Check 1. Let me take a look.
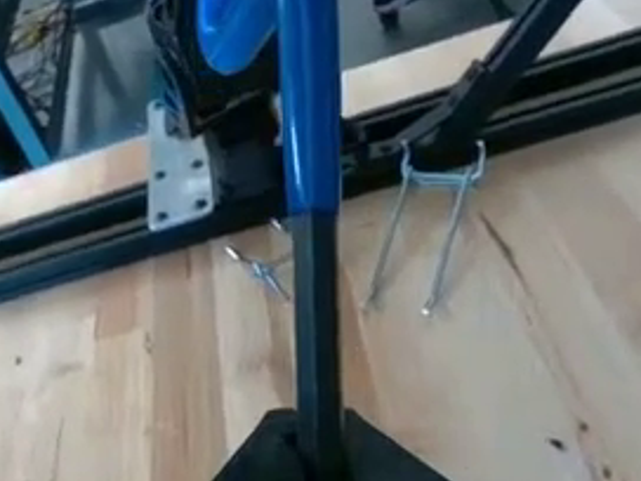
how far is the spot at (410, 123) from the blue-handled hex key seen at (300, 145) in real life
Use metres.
0.500
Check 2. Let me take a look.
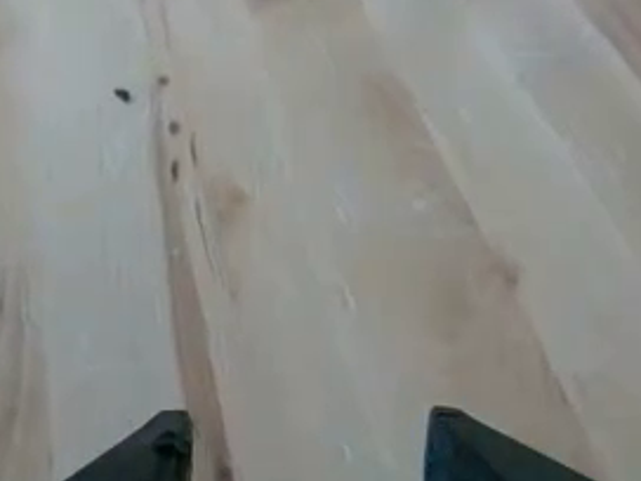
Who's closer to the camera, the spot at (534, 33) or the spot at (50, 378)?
spot at (50, 378)
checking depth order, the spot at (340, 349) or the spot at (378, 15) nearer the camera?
spot at (340, 349)
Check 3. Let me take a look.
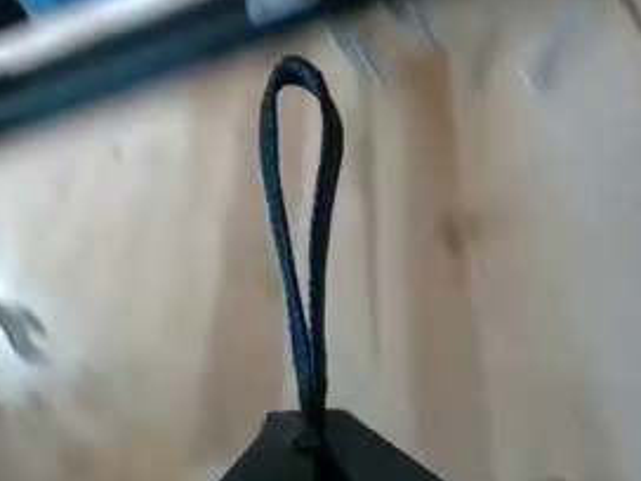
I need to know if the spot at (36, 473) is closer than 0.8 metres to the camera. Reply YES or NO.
YES.
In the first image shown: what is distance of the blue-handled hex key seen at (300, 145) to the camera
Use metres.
0.093
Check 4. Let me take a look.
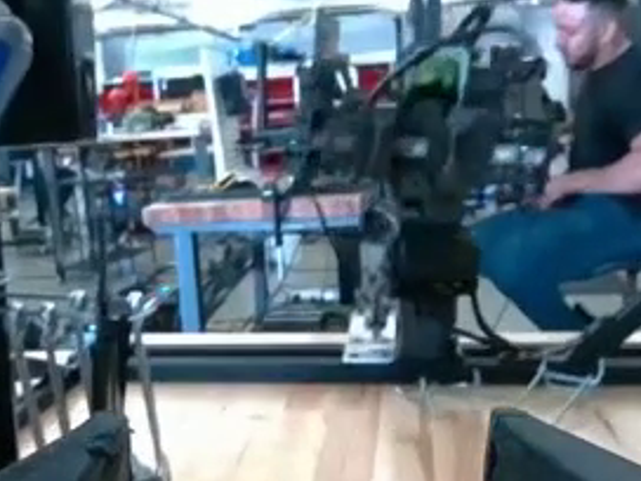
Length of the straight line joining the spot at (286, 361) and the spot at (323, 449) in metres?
0.170
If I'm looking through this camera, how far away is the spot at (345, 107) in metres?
0.602
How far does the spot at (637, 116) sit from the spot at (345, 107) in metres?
2.090
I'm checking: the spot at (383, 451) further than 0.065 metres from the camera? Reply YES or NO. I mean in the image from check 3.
YES.
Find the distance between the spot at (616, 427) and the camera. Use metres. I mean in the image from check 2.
0.200
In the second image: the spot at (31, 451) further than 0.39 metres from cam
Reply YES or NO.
NO.
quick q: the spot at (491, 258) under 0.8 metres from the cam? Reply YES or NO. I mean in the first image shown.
YES.
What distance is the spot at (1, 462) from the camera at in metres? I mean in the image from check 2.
0.177
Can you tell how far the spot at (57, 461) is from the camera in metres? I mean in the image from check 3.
0.359
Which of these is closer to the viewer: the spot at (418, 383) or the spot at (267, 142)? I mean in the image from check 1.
spot at (418, 383)
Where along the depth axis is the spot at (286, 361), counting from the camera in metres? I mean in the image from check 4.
0.760
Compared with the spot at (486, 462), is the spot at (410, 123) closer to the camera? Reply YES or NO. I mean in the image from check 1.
NO.
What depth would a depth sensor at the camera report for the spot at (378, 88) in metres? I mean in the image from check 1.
0.655
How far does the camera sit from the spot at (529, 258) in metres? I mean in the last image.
2.477
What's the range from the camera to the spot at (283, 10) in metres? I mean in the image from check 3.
0.533
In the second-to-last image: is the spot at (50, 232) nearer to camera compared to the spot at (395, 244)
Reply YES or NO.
NO.
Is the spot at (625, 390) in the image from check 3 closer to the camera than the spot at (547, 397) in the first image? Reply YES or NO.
YES.
